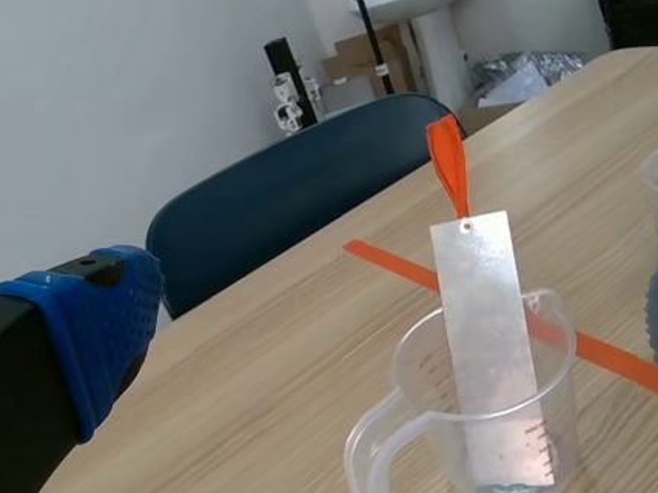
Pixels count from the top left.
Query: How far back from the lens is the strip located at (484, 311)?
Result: Depth: 0.32 m.
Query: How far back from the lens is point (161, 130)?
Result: Depth: 1.61 m.
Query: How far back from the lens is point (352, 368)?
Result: Depth: 0.46 m.
